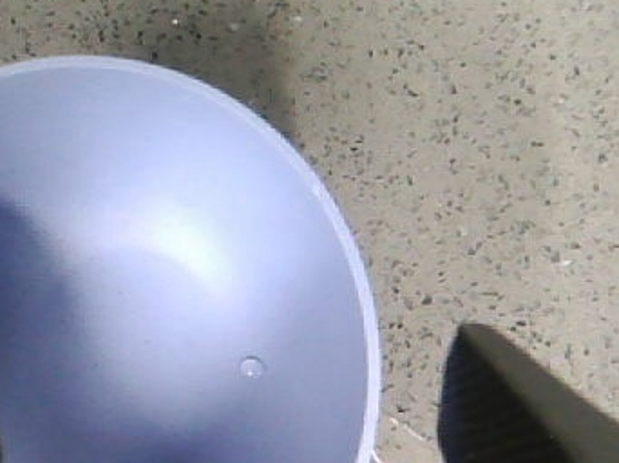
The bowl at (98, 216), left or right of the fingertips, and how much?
Left: 38 millimetres
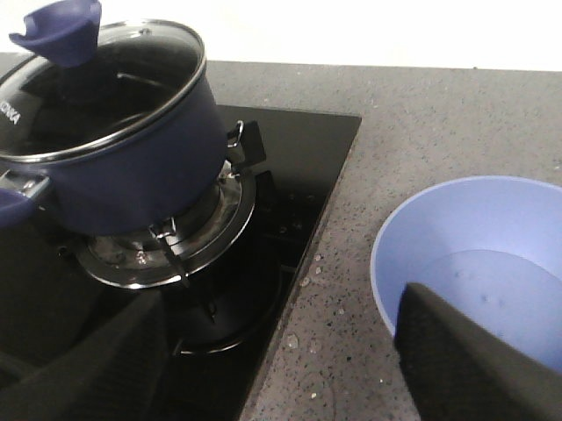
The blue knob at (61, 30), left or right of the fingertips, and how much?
Left: 141 millimetres
